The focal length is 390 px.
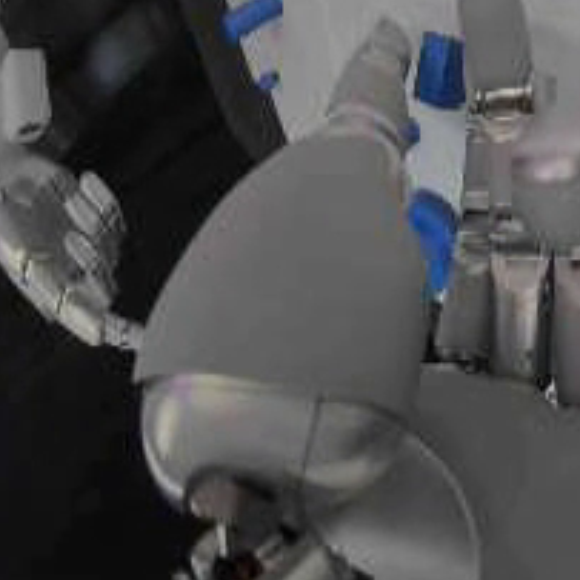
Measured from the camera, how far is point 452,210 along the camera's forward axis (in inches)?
8.15

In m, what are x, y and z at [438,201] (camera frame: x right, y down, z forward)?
(0.083, -0.039, 0.208)

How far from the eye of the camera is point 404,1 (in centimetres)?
14.6

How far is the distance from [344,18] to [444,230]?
0.112 metres

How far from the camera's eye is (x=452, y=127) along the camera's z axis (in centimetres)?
16.9

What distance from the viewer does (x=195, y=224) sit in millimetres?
1267

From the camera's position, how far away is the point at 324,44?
0.230m

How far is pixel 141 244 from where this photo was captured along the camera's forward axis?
1.312 metres

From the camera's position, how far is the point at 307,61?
263 mm

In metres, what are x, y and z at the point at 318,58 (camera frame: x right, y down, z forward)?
(0.015, -0.124, 0.246)

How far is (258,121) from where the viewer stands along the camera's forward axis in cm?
53.6

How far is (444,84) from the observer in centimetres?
13.1

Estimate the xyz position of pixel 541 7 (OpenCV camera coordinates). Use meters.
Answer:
(0.078, -0.071, 0.091)
